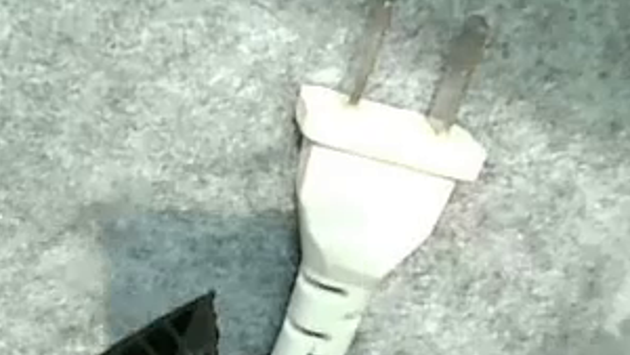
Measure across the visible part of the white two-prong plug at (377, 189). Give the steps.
Actual span ≈ 2.1 cm
Edge pixels: (298, 181), (450, 197)
Span in pixels = √((450 − 298)² + (197 − 181)²) = 153 px
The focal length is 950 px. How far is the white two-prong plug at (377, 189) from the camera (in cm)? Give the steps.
Distance from the camera = focal length × actual span ÷ span in pixels = 950 × 2.1 ÷ 153 = 13.0 cm
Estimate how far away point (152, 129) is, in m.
0.128
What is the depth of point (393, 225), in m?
0.132
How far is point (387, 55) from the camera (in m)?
0.127
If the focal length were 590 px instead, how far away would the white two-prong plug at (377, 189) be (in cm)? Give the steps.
Distance from the camera = focal length × actual span ÷ span in pixels = 590 × 2.1 ÷ 153 = 8.1 cm
